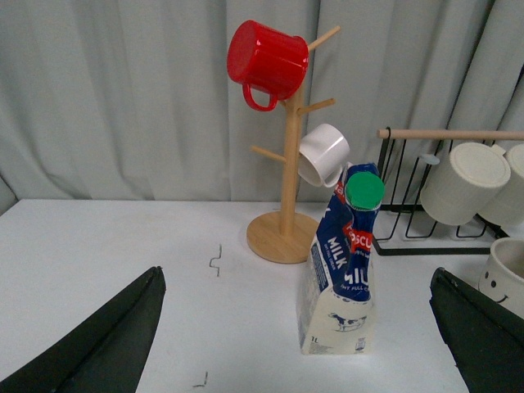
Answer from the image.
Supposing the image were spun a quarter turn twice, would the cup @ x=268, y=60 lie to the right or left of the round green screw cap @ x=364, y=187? right
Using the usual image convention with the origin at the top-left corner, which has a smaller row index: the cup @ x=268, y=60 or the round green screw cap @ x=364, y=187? the cup
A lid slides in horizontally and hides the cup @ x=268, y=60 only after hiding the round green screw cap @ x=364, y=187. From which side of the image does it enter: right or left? right
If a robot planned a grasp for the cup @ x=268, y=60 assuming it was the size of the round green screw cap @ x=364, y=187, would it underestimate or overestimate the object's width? underestimate
